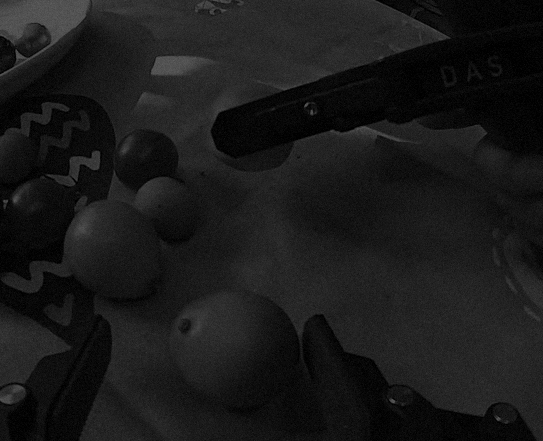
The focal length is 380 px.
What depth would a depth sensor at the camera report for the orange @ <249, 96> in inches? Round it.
6 in
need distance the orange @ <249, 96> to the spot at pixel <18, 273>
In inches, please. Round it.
5 in
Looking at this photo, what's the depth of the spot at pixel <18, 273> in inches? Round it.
5 in
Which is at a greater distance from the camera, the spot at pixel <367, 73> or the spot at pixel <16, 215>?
the spot at pixel <16, 215>
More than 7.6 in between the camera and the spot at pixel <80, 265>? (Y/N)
N
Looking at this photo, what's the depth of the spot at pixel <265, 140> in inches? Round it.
5 in
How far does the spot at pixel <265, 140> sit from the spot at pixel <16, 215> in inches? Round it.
4 in
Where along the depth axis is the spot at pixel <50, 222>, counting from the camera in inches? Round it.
5 in
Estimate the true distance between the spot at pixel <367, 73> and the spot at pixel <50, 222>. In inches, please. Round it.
5 in
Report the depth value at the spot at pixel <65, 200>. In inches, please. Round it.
6 in
